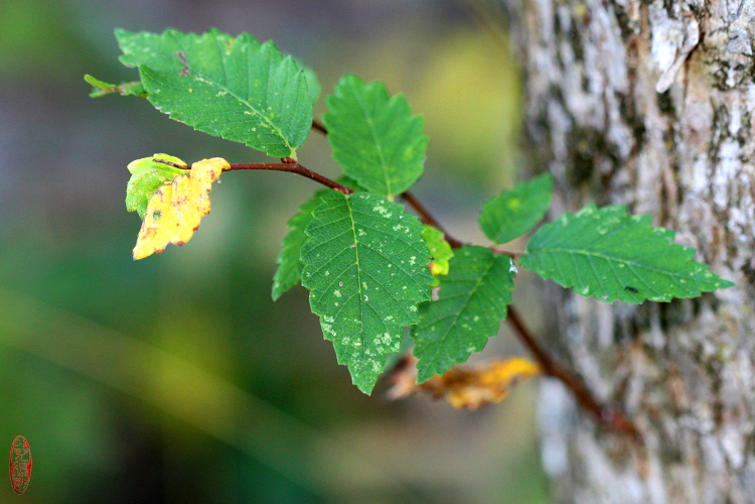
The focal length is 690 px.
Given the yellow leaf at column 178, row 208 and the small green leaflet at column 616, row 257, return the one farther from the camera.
The small green leaflet.
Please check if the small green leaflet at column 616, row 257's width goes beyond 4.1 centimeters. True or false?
False.
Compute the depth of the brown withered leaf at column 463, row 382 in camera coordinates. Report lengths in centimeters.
~23 centimeters.
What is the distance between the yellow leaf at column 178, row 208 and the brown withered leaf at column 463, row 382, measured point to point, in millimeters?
~120 millimeters.
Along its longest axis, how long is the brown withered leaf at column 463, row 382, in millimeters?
~50 millimeters.
